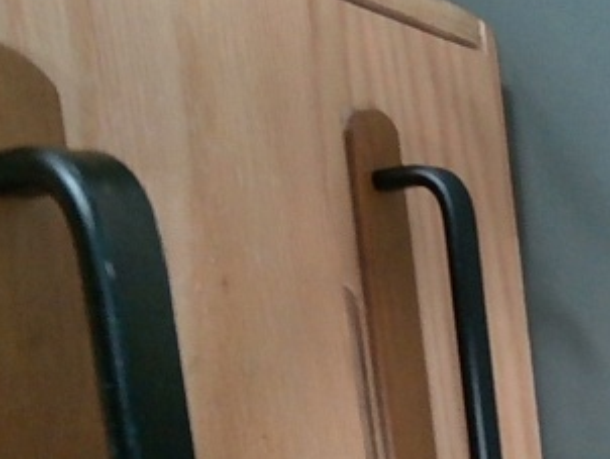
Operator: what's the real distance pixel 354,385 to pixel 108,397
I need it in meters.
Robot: around 0.126 meters
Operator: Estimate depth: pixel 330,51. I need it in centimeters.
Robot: around 26.6 centimeters
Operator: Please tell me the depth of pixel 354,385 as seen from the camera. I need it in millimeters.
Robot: around 246 millimeters
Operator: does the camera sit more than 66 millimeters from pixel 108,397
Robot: yep
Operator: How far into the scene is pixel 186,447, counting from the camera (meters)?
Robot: around 0.138 meters
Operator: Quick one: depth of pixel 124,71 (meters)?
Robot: around 0.191 meters
